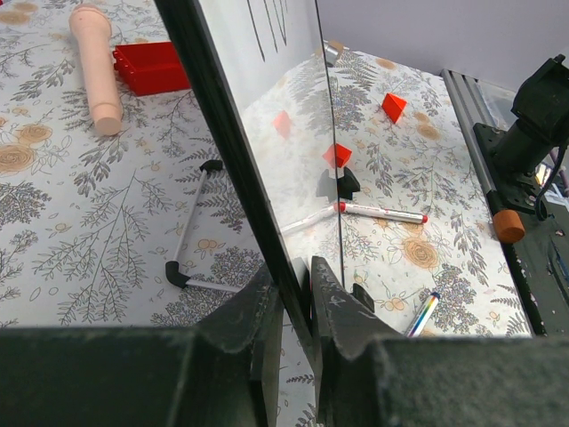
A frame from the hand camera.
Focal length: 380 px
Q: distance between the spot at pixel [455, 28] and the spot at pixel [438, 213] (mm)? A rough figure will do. 478mm
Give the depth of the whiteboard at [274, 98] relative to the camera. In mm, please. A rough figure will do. 110mm
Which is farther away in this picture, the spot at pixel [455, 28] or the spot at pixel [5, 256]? The spot at pixel [455, 28]
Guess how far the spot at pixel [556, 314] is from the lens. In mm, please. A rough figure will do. 380mm
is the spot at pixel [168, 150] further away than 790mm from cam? No
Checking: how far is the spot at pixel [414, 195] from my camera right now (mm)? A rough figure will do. 467mm
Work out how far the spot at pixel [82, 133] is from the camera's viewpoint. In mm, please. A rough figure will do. 408mm
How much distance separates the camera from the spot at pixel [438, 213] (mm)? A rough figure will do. 452mm
